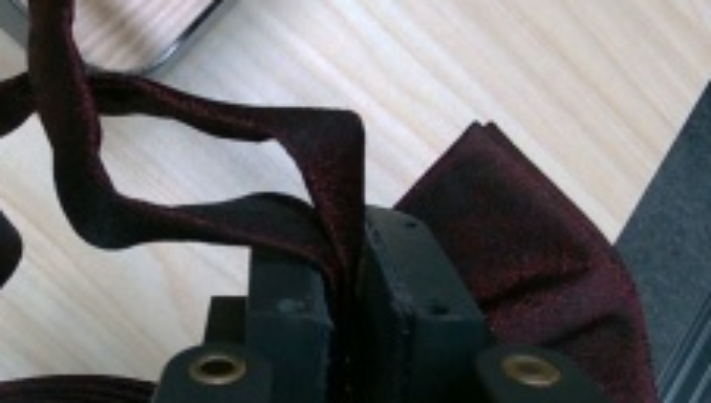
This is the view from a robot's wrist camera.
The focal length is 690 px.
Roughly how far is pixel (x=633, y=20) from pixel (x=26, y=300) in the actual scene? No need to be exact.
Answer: Straight line: 26 centimeters.
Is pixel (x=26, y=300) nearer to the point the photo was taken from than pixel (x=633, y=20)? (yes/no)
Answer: Yes
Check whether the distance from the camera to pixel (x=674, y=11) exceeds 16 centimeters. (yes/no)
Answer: Yes
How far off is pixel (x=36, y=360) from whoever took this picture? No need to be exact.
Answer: Somewhere near 19 centimeters.
